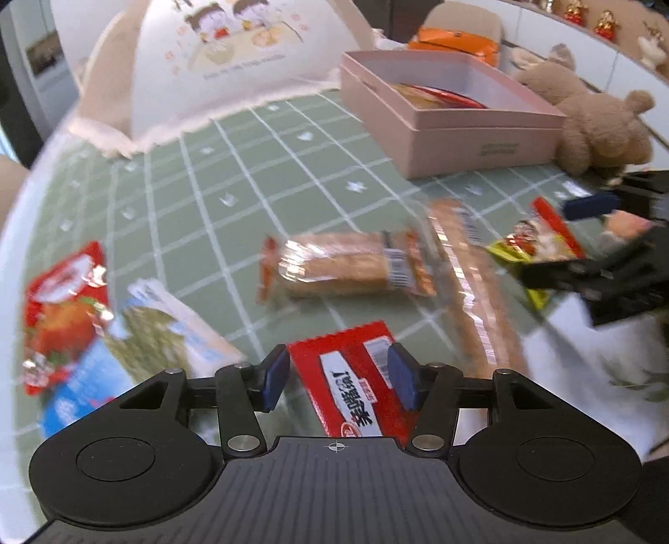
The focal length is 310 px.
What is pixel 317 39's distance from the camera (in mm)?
363

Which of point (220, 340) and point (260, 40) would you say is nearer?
point (220, 340)

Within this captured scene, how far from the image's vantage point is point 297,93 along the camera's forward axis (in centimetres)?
37.6

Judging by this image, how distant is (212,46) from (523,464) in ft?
1.62

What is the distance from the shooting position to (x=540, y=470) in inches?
1.72

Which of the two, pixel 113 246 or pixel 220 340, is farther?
pixel 113 246

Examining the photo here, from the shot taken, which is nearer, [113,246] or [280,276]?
[280,276]

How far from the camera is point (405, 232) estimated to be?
0.691 ft

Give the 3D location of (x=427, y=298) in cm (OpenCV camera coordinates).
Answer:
(5.9, 1.4, 19.3)

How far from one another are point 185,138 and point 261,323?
11.13 inches

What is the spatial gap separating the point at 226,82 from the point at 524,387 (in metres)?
0.45

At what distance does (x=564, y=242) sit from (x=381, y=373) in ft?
0.60

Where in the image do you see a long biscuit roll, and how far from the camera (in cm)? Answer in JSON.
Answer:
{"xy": [477, 293], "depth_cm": 16.3}

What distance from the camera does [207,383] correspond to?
0.09 meters

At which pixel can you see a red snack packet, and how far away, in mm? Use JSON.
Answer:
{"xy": [356, 385], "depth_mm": 150}

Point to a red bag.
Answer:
(63, 306)

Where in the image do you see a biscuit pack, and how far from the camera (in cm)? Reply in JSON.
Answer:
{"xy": [343, 264], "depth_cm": 18.5}

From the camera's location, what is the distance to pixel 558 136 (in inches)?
9.97

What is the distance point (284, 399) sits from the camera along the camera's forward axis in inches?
6.27

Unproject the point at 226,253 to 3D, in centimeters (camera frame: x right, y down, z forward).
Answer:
(-8.0, -1.6, 22.0)

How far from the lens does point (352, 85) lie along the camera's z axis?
31.4 cm

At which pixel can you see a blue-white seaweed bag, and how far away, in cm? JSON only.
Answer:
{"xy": [167, 335], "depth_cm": 16.1}
